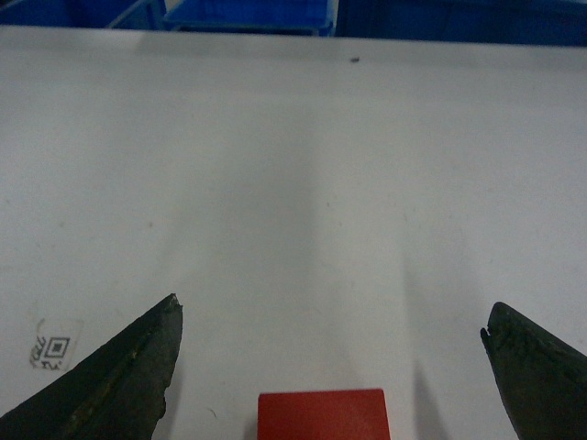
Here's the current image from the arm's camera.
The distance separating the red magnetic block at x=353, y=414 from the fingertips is 26 millimeters.
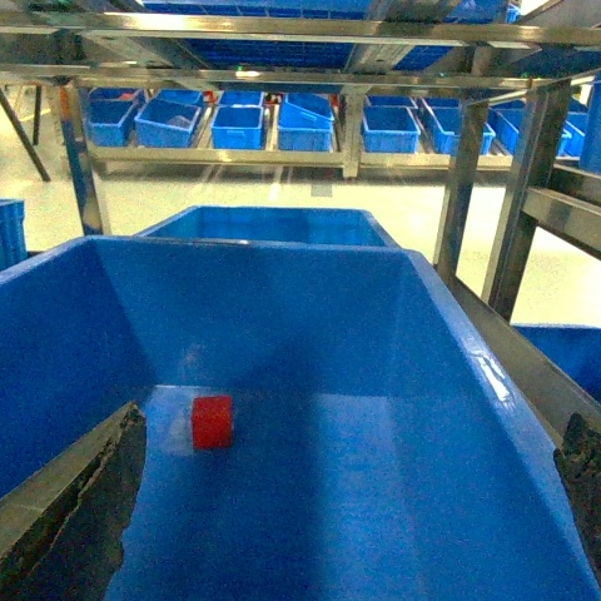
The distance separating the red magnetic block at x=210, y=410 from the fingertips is 383 millimeters.
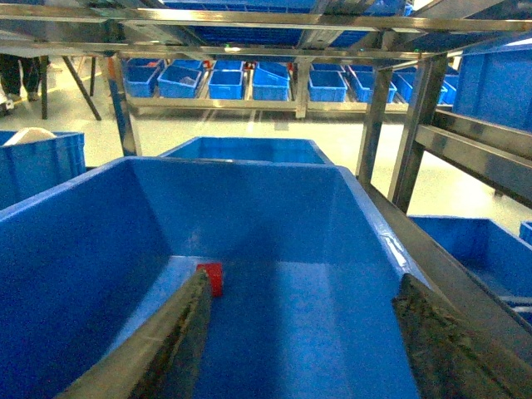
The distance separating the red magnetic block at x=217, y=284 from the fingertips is 381 millimeters.
